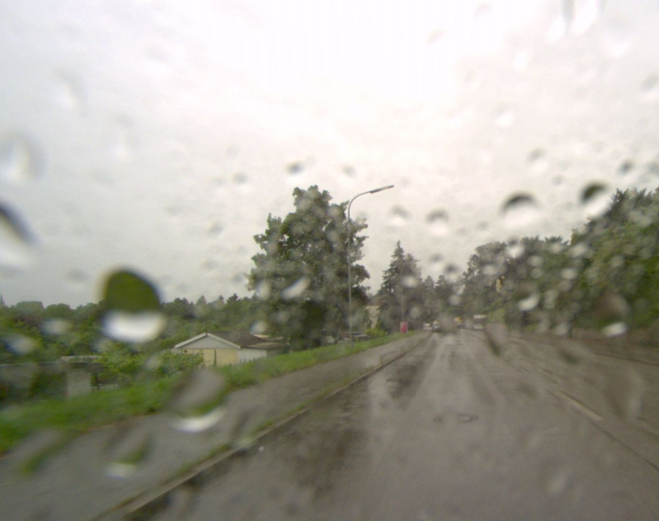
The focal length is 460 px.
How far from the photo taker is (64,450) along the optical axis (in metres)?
6.60

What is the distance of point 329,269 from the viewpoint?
34.4 m

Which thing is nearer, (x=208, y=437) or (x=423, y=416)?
(x=208, y=437)

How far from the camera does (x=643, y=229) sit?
2208cm

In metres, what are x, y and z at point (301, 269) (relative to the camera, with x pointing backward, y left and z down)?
(-33.71, 1.52, 0.72)

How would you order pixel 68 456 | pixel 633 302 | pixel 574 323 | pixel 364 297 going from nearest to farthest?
1. pixel 68 456
2. pixel 633 302
3. pixel 574 323
4. pixel 364 297

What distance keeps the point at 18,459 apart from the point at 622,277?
80.9 feet

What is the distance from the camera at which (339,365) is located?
17.2 metres

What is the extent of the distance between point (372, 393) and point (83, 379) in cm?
1119

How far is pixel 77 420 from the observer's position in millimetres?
7526

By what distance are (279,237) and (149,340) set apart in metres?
11.5

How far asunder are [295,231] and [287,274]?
3.15 meters

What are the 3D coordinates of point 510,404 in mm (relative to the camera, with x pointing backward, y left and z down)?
(-8206, -3533, 2785)

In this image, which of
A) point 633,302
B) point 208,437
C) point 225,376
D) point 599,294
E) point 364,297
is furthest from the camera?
point 364,297

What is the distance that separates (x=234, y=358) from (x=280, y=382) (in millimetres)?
21161

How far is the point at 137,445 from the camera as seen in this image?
6758 mm

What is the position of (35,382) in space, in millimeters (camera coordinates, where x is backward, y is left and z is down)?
(-15616, 8072, 3676)

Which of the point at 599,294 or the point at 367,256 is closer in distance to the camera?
the point at 599,294

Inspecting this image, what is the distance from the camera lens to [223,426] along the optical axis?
7.70 metres

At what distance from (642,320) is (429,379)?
1427cm

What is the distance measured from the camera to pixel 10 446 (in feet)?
21.0

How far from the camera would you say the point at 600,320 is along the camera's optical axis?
25.6 meters

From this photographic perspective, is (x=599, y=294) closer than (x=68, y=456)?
No
